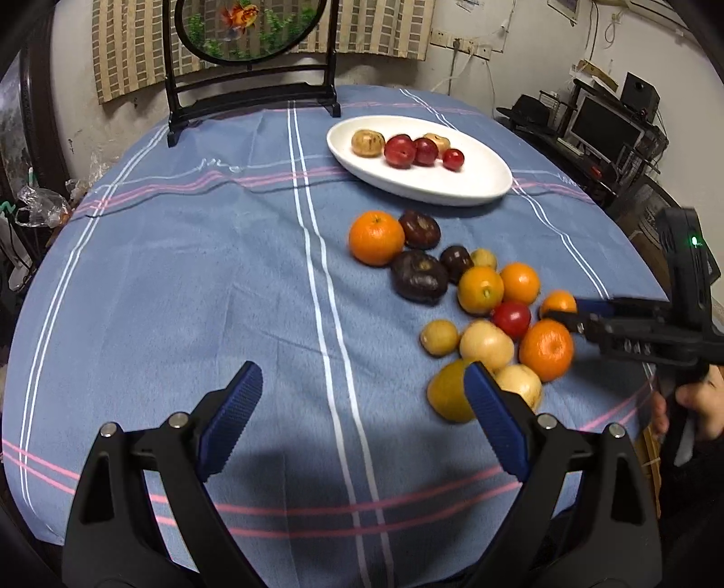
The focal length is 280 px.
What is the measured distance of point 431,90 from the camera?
3.207ft

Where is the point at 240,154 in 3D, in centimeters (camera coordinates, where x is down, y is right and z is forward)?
(-19.5, -17.8, 34.5)

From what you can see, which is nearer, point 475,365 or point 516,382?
point 475,365

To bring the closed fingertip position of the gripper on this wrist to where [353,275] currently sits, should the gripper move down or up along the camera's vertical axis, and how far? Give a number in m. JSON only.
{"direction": "up", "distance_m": 0.044}

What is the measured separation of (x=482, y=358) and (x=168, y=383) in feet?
0.681

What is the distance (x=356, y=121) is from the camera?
0.378 m

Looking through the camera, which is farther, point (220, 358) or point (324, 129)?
point (324, 129)

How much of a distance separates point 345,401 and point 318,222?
174 millimetres

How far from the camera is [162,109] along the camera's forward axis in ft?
2.611

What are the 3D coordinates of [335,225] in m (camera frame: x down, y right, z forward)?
(-0.061, -0.025, 0.265)

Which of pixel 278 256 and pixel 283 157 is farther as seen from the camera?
pixel 283 157

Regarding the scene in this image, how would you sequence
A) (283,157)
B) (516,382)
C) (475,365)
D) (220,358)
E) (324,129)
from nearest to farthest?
(475,365), (516,382), (220,358), (283,157), (324,129)

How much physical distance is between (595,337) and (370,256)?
18.7 cm

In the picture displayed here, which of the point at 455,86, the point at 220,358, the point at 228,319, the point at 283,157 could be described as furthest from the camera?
the point at 455,86

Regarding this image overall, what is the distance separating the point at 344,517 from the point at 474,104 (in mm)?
1589

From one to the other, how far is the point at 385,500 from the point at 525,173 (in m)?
0.490

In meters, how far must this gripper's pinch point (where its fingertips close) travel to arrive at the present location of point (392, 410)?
0.050

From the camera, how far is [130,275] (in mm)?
197

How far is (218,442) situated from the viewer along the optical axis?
0.068 metres

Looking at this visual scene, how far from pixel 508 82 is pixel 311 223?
5.020ft

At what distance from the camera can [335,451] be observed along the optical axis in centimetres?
13.4

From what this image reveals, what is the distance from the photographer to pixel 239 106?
0.448m

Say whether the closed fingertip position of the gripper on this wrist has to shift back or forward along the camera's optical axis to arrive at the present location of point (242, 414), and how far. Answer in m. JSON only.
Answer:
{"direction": "back", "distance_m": 0.041}

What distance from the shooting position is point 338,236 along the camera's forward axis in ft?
0.835

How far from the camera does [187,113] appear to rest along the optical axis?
41.0 centimetres

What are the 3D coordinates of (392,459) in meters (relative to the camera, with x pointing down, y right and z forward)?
(0.096, 0.017, 0.132)

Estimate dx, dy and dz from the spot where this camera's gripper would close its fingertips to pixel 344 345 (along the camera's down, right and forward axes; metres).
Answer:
(0.004, -0.012, 0.053)
